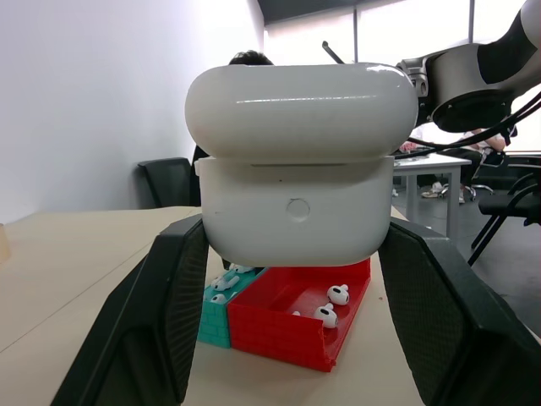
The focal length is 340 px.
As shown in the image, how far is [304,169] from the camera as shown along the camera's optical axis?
8.3 centimetres

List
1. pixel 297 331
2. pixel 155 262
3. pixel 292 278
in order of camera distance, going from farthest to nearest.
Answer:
pixel 292 278 > pixel 297 331 > pixel 155 262

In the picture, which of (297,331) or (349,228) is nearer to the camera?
(349,228)

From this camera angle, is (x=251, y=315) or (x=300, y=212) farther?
(x=251, y=315)

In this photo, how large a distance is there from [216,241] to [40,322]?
0.339 metres

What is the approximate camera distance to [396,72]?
7.3cm

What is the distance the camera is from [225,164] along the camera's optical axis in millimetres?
84

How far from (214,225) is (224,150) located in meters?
0.022

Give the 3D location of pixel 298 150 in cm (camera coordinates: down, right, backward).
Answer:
(-1.2, 0.6, -7.5)

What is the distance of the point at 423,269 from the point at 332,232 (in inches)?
0.91

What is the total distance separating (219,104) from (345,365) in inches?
9.22

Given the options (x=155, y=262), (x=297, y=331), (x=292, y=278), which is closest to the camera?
(x=155, y=262)

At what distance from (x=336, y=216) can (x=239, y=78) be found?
40 millimetres

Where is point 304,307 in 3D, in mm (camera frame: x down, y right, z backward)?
(98, 32, -316)

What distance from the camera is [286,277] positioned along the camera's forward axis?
35.8 centimetres

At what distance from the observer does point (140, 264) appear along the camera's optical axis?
0.072 m

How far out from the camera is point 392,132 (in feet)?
0.236

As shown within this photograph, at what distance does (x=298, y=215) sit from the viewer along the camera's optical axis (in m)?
0.086

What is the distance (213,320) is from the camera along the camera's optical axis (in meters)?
0.264

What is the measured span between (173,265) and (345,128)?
46mm

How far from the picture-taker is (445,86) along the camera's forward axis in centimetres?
31.3

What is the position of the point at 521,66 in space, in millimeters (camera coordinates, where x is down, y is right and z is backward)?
(-117, 212, -278)

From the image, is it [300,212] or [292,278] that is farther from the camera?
[292,278]
